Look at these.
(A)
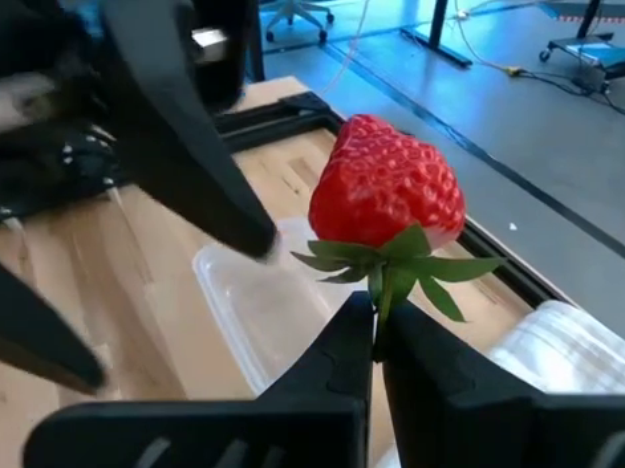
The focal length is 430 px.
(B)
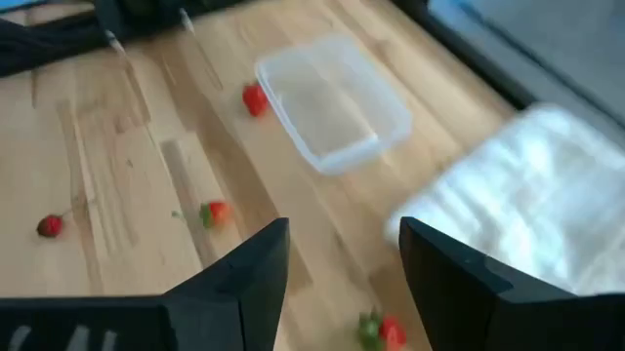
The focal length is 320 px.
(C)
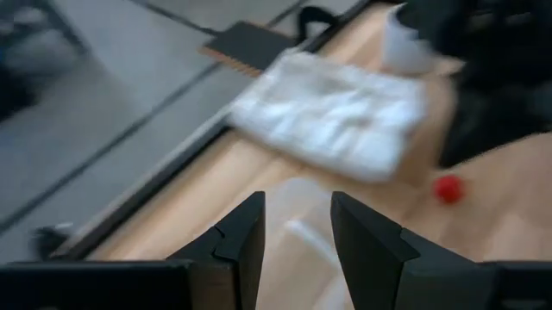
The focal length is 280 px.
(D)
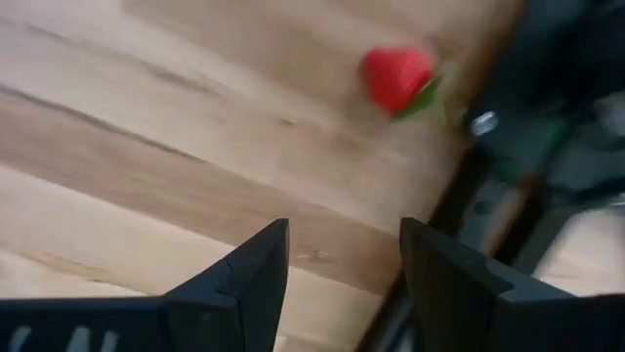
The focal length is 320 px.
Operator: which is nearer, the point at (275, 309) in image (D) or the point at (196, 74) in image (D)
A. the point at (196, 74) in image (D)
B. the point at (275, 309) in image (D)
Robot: B
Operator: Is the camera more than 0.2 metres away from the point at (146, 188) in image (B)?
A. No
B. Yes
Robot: B
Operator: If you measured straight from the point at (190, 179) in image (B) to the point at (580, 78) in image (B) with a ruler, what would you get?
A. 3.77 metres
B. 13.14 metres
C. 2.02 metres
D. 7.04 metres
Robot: C
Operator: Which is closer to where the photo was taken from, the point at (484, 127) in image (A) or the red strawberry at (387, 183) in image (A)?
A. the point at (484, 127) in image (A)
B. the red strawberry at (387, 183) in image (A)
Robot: B
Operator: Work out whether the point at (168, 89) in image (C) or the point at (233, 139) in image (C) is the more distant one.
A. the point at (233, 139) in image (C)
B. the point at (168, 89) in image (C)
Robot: B
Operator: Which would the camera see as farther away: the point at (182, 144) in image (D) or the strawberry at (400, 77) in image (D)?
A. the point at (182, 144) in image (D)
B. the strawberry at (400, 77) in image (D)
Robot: A
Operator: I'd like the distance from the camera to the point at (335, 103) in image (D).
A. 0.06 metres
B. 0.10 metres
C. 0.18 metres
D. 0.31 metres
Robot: C
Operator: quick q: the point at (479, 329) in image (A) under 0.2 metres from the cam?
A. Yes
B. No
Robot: B
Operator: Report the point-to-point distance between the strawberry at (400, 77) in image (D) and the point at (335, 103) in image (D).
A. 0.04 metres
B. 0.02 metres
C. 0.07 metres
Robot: A
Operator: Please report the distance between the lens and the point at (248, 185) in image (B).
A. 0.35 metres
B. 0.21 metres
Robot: A
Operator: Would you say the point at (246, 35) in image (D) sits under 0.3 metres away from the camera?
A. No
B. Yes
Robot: B
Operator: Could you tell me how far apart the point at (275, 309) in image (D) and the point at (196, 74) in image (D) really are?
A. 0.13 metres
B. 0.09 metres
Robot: A
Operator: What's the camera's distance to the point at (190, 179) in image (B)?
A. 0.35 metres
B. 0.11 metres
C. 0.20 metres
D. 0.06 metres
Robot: A
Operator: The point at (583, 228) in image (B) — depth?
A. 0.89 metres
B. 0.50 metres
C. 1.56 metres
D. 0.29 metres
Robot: D
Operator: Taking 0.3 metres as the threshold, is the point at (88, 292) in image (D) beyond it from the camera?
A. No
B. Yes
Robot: A
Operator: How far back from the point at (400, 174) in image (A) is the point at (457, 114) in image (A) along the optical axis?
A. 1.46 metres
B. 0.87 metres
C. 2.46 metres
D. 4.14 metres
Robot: C
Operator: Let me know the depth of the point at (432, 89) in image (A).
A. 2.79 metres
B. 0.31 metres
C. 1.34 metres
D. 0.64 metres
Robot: A
